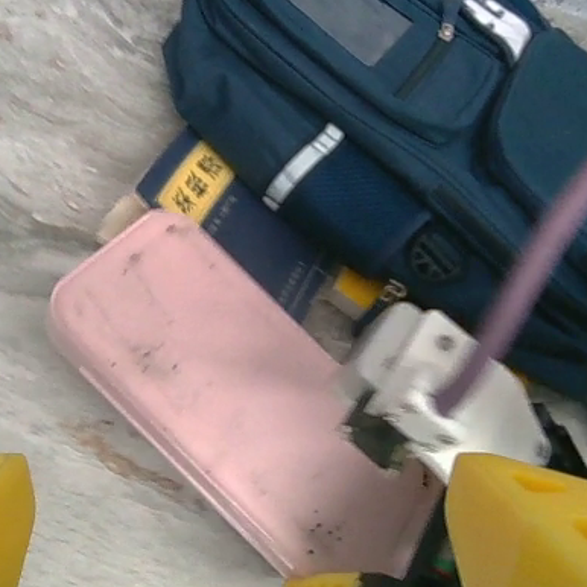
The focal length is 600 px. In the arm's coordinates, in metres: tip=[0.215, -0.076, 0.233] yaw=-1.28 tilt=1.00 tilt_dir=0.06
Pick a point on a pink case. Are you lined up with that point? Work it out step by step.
Pink case: pixel (224, 383)
Going straight down, the gripper lands at: (86, 558)
Error right in the image ≈ 0.050 m
Error up in the image ≈ 0.073 m
Image right, in the arm's axes = (cos(yaw), sin(yaw)) = (cos(-1.28), sin(-1.28)) = (0.287, -0.958)
Image up, in the arm's axes = (-sin(yaw), cos(yaw)) = (0.958, 0.287)
Move = error right × image right + error up × image up = 0.050 × (0.287, -0.958) + 0.073 × (0.958, 0.287) = (0.084, -0.027) m
New position = tip + move = (0.215, -0.076) + (0.084, -0.027) = (0.299, -0.103) m
Distance to move = √(0.084² + (-0.027)²) = 0.088 m
Lined up (within 0.02 m)? 0.088 ≥ 0.02, so no
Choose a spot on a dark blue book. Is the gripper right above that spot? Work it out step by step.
Dark blue book: pixel (201, 186)
Going straight down, the gripper lands at: (86, 558)
Error right in the image ≈ 0.046 m
Error up in the image ≈ 0.213 m
Image right, in the arm's axes = (cos(yaw), sin(yaw)) = (cos(-1.28), sin(-1.28)) = (0.287, -0.958)
Image up, in the arm's axes = (-sin(yaw), cos(yaw)) = (0.958, 0.287)
Move = error right × image right + error up × image up = 0.046 × (0.287, -0.958) + 0.213 × (0.958, 0.287) = (0.217, 0.017) m
New position = tip + move = (0.215, -0.076) + (0.217, 0.017) = (0.432, -0.059) m
Distance to move = √(0.217² + 0.017²) = 0.218 m
Lined up (within 0.02 m)? 0.218 ≥ 0.02, so no
